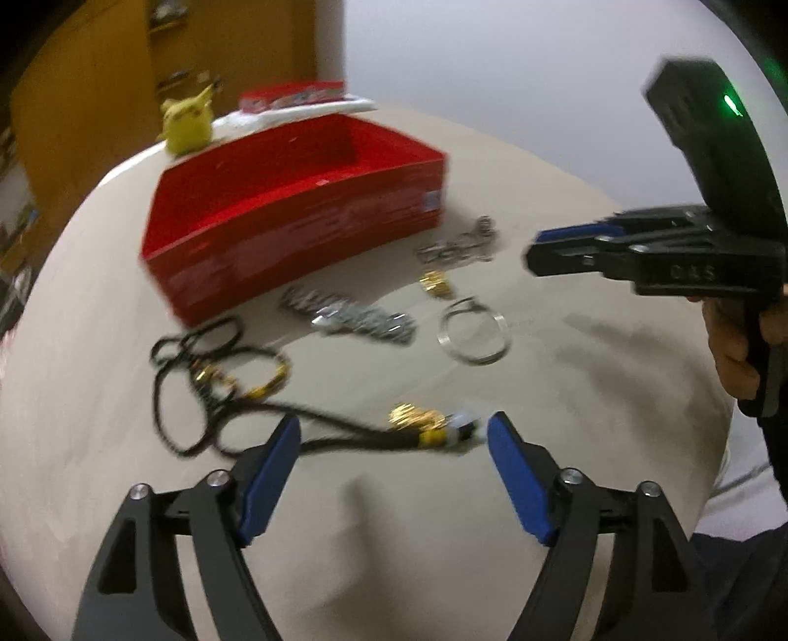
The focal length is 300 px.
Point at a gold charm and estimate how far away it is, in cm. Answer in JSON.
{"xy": [436, 286], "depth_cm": 20.6}
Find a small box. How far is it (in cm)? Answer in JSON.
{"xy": [266, 208], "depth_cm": 16.4}
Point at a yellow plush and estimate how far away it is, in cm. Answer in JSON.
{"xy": [187, 127], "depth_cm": 42.6}
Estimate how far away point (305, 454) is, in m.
0.14
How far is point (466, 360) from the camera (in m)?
0.17
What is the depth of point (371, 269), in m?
0.22
